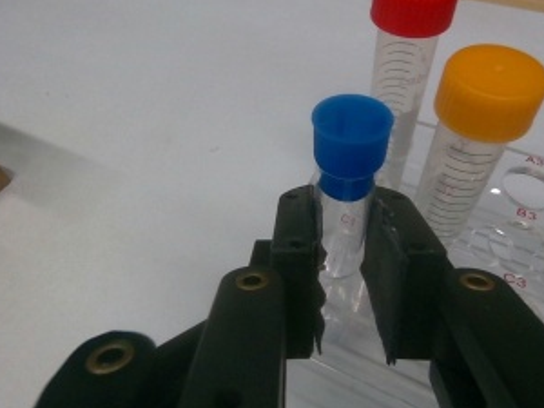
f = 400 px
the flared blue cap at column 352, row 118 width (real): 1.2 centimetres
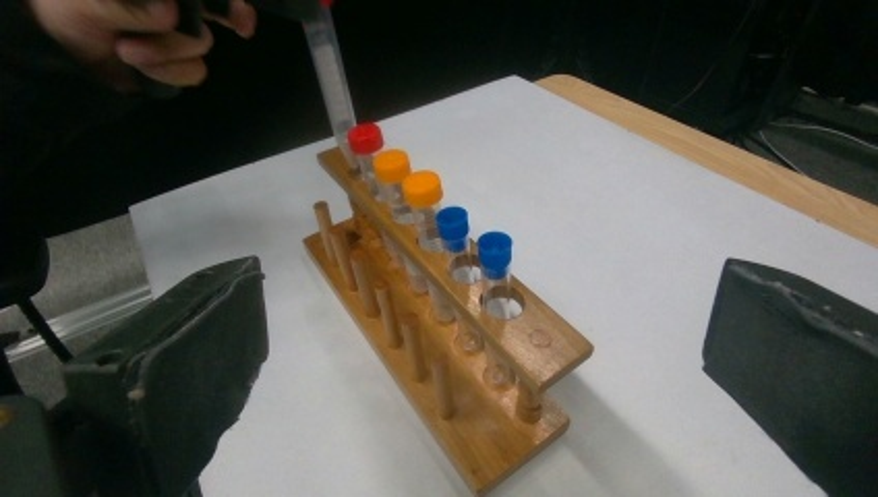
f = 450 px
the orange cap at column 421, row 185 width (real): 2.0 centimetres
